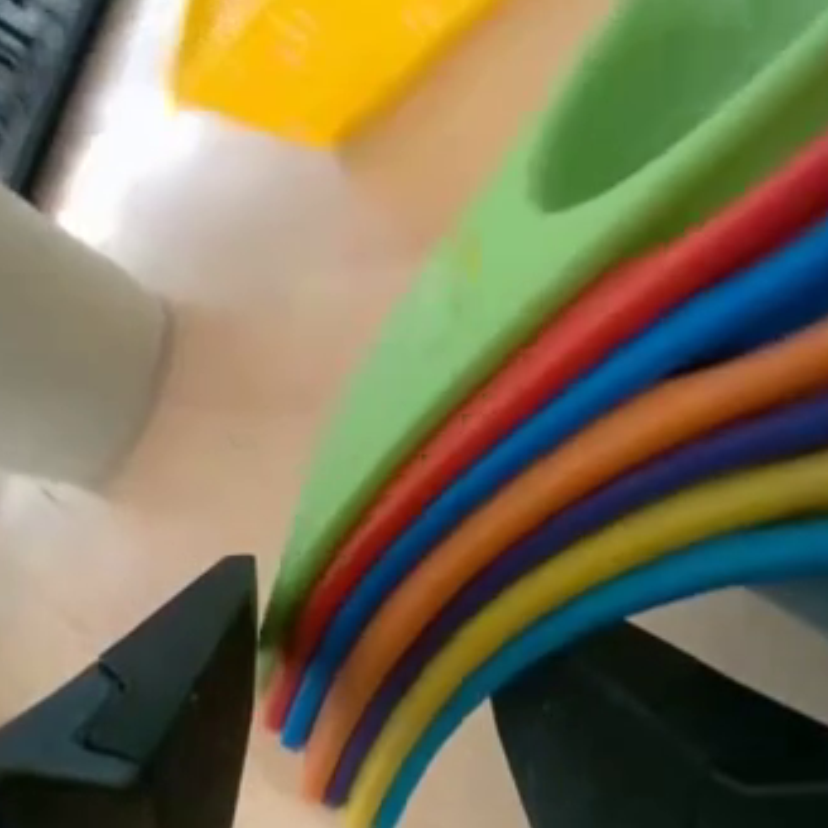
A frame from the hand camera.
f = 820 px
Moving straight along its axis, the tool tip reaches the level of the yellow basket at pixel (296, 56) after 17.1cm.
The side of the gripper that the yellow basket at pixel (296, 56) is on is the left.
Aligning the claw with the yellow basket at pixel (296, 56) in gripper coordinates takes 1.3cm left and 7.7cm up.
